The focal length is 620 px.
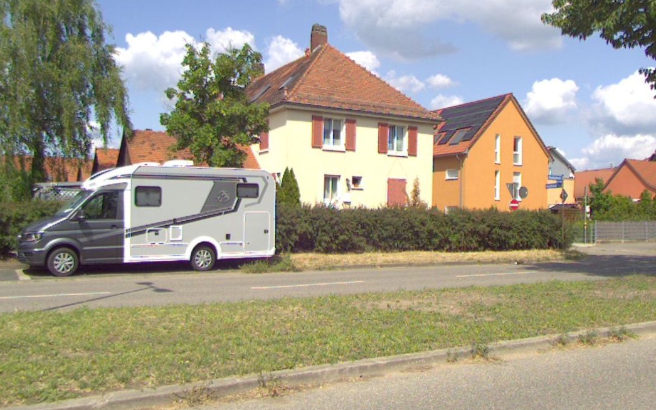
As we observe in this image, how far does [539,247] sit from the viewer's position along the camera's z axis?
25005 mm

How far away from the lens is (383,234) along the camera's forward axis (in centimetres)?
2283

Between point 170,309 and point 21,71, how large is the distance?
70.5 ft

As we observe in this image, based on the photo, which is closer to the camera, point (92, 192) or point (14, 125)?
point (92, 192)

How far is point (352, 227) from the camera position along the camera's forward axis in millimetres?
22448

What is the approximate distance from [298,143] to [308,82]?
10.7ft

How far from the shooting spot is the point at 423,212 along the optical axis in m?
24.1

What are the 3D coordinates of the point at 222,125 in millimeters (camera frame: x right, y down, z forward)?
(-3492, -2533, 20244)

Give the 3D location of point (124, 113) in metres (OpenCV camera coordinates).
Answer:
(-9.95, -4.29, 29.97)

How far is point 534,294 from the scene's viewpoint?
31.0 ft

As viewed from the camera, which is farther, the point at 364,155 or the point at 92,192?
the point at 364,155

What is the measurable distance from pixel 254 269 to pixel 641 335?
35.2ft

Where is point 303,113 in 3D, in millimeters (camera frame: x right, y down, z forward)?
(-1190, -4182, 29470)

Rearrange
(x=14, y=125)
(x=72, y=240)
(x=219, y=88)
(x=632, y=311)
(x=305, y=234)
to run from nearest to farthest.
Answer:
(x=632, y=311), (x=72, y=240), (x=219, y=88), (x=305, y=234), (x=14, y=125)

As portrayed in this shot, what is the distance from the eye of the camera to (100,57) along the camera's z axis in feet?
103

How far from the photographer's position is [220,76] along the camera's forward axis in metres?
20.7

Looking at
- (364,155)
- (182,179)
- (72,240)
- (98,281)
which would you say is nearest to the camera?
(98,281)

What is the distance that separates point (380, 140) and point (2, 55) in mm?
17397

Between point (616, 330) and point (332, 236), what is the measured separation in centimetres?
1484

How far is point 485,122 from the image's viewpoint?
49929 mm

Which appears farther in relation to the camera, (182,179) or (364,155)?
(364,155)

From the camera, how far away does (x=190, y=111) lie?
21010mm

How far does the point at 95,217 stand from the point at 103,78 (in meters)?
15.6
